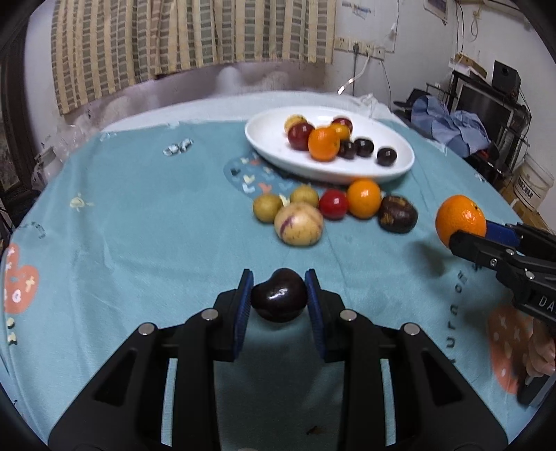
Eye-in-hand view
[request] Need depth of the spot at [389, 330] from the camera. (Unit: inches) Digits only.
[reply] 3
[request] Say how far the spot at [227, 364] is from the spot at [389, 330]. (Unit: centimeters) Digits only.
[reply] 10
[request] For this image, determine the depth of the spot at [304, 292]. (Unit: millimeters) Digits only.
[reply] 110
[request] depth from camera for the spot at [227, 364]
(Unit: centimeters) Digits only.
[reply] 11
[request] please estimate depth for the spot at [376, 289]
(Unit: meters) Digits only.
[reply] 0.15
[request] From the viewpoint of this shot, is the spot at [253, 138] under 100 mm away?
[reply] No
